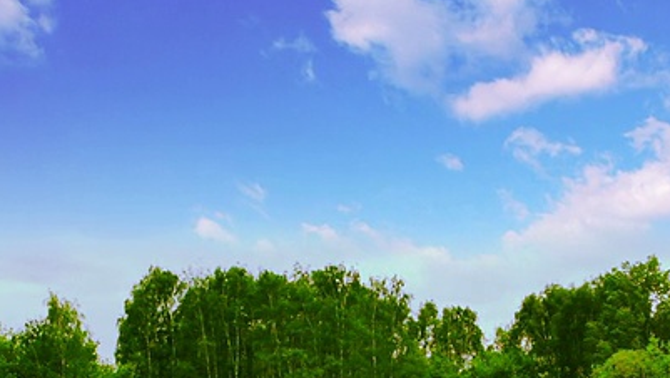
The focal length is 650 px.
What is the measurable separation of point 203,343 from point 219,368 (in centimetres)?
739

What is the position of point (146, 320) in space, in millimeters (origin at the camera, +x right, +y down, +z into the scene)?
(-22039, 15539, 77863)

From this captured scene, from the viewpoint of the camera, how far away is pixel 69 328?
254 ft

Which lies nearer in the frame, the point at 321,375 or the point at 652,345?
the point at 652,345

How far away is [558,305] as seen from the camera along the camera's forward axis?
67229 millimetres

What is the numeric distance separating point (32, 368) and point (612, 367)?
204ft

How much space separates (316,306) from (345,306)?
4.66m

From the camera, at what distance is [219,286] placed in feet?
243

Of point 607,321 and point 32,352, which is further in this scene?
point 32,352

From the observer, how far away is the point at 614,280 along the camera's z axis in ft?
206

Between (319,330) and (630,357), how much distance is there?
36.1 meters

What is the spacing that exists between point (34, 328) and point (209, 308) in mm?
19905

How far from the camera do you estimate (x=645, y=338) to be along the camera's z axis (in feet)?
193

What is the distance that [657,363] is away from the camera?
1773 inches

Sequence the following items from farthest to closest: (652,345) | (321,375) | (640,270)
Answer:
(321,375), (640,270), (652,345)

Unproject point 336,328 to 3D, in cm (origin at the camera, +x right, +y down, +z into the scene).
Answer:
(23, 1593, 7344)

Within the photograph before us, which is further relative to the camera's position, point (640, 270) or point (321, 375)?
point (321, 375)

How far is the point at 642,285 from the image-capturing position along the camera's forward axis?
60.3 metres

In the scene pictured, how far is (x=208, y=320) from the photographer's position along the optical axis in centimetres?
7459

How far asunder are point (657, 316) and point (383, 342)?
29420 millimetres

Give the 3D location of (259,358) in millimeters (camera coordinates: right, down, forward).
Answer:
(-8105, 18497, 70655)

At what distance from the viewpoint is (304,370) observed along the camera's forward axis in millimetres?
68161

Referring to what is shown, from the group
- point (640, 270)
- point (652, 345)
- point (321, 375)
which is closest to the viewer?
point (652, 345)
